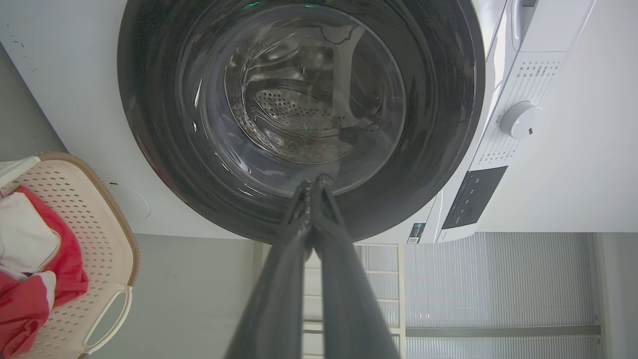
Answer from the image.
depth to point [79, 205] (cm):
42.1
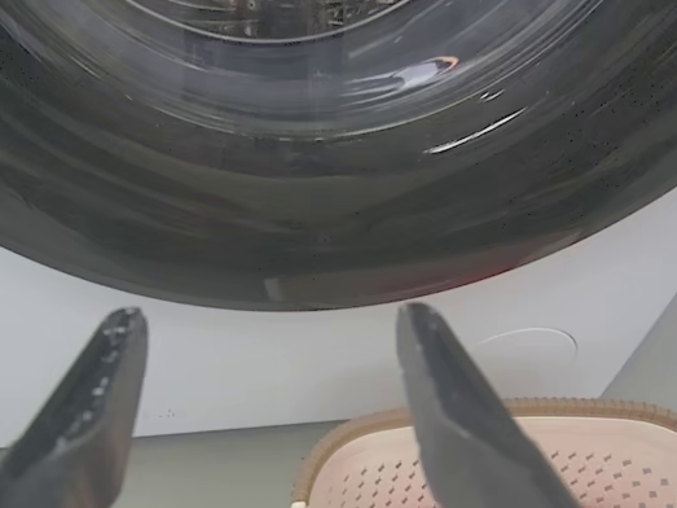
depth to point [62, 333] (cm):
43.3
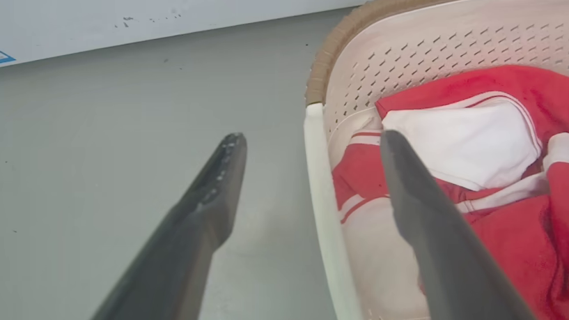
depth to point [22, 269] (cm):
36.4
